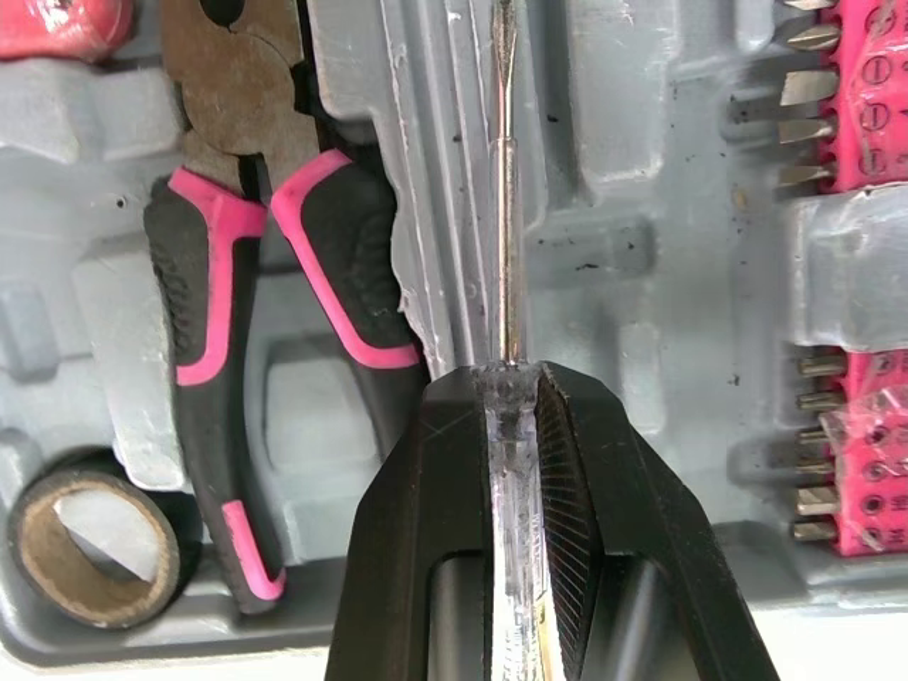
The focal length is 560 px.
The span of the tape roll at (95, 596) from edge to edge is 4.4 centimeters.
